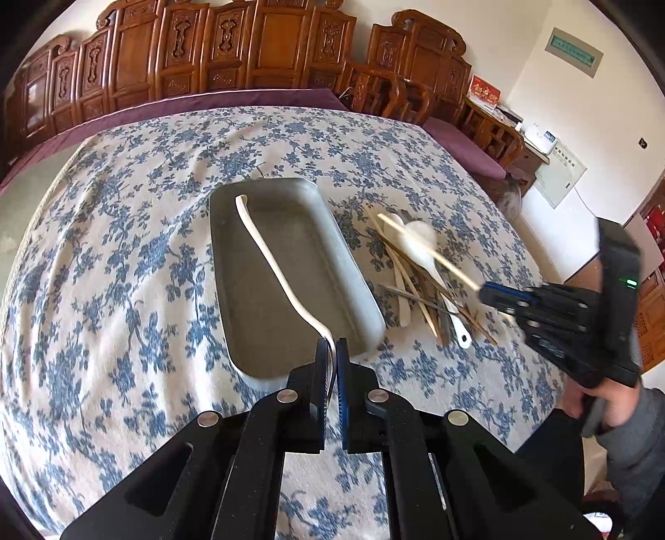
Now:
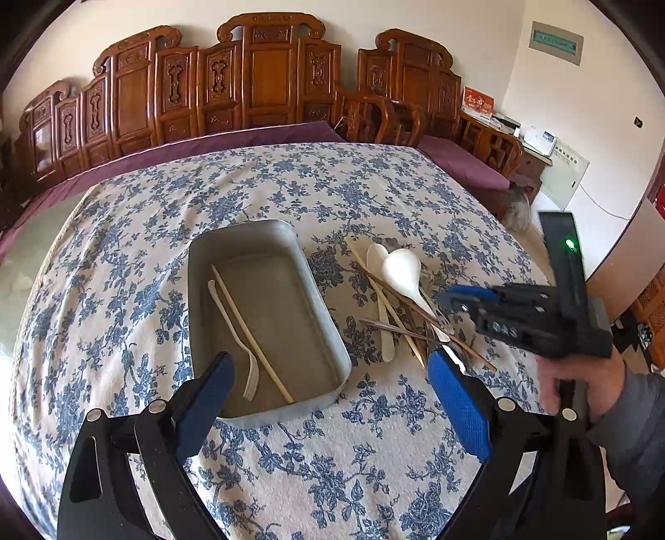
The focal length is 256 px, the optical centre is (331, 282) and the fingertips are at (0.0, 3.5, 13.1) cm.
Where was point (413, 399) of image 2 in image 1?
[426, 364]
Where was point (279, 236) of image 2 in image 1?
[301, 195]
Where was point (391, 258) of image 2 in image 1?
[408, 230]
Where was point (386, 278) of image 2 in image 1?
[403, 247]
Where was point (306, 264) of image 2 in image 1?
[334, 225]
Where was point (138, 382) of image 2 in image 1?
[146, 345]
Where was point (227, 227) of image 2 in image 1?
[243, 182]
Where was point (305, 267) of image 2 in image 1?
[332, 227]
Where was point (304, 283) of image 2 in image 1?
[327, 244]
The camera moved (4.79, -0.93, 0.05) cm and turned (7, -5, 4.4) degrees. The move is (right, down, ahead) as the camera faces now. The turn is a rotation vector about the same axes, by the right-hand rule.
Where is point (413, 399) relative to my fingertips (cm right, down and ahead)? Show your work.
Same point in image 1: (426, 364)
Lens distortion: significant, but it mostly cancels in the depth
Corrected for the turn = (426, 364) rotated by (-7, 5, -4.4) degrees = (466, 395)
Parallax in x = 466 - 413 = 53 px
Pixels from centre = 466 - 331 = 135 px
Depth = (focal length × move right - pixels from centre × move ahead) / parallax = (256 × 4.79 - 135 × 0.05) / 53 = (1226.24 - 6.75) / 53 = 1219.49 / 53 = 23.0 cm
Right of the camera ≈ 8.2 cm
Down from the camera ≈ 11.8 cm
Offset = (right, down, depth) - fingertips = (8.2, 11.8, 23.0) - (0.0, 3.5, 13.1) = (8.2, 8.3, 9.9) cm
If I closed now, would that point be between the fingertips? no
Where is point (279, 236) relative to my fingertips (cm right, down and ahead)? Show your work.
Same point in image 1: (301, 195)
Lens distortion: small
Corrected for the turn = (301, 195) rotated by (-7, 5, -4.4) degrees = (319, 231)
Parallax in x = 319 - 279 = 40 px
Pixels from centre = 319 - 331 = -12 px
Depth = (focal length × move right - pixels from centre × move ahead) / parallax = (256 × 4.79 - (-12) × 0.05) / 40 = (1226.24 - (-0.6)) / 40 = 1226.84 / 40 = 30.7 cm
Right of the camera ≈ -6.5 cm
Down from the camera ≈ -5.7 cm
Offset = (right, down, depth) - fingertips = (-6.5, -5.7, 30.7) - (0.0, 3.5, 13.1) = (-6.5, -9.2, 17.6) cm
If I closed now, would that point be between the fingertips? no
